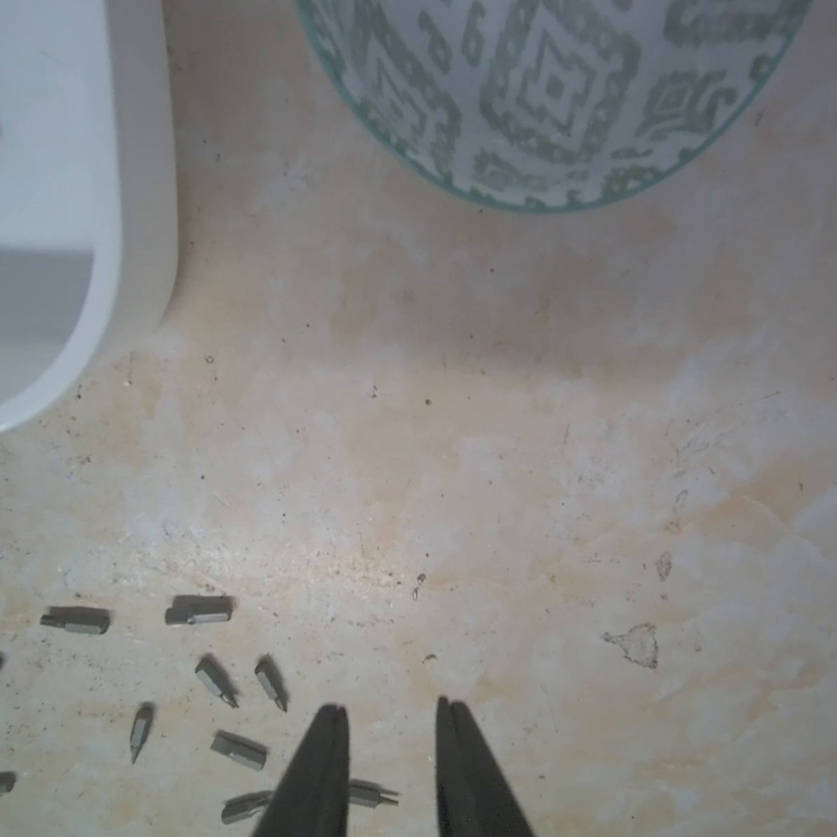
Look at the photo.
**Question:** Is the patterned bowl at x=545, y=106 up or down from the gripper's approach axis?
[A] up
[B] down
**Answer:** A

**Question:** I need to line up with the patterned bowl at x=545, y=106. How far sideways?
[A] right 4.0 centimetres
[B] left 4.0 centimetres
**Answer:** A

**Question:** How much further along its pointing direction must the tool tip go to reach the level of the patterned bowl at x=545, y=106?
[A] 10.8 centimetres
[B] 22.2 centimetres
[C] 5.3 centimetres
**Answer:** A

